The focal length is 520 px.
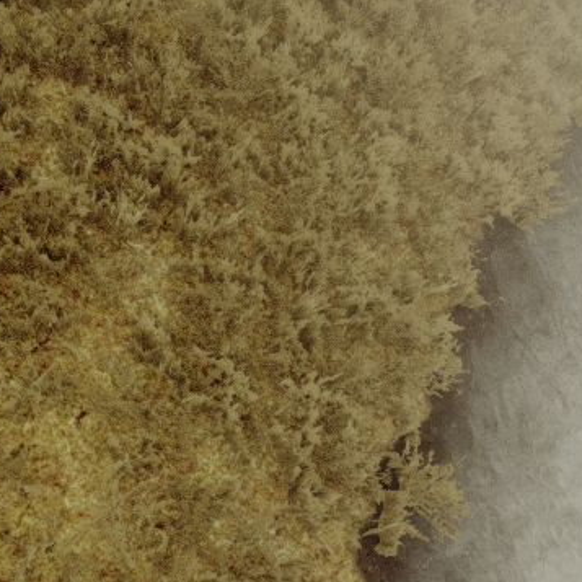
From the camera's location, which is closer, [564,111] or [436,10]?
[436,10]

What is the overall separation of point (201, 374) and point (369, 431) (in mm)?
1654

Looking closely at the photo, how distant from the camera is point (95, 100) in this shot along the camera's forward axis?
413 centimetres

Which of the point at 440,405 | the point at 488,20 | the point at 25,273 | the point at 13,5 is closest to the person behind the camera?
the point at 25,273

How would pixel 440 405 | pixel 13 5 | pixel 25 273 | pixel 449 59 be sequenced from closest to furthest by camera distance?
1. pixel 25 273
2. pixel 13 5
3. pixel 440 405
4. pixel 449 59

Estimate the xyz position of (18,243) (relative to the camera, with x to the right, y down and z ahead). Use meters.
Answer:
(-1.98, -0.32, 3.86)

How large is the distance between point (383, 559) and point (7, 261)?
3.83m

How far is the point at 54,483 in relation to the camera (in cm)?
341

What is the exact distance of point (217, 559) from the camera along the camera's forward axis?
10.9ft

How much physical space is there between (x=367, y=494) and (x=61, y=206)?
10.9 ft

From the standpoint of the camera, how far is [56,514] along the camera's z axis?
3.34 metres

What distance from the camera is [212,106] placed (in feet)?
17.3

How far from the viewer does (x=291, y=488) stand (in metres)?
4.08

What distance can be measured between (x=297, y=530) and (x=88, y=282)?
253 centimetres

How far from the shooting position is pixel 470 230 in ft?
21.1

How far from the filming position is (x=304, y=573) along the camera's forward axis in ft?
12.8

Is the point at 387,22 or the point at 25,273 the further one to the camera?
the point at 387,22

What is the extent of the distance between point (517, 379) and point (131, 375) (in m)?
4.34

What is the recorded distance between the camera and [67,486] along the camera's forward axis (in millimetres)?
3437

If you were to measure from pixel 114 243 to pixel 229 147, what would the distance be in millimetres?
1583

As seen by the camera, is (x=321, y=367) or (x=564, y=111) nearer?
(x=321, y=367)

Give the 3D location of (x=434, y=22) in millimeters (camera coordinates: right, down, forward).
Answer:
(1685, -3096, 6646)

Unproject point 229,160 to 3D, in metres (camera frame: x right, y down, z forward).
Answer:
(-0.54, -1.09, 4.73)
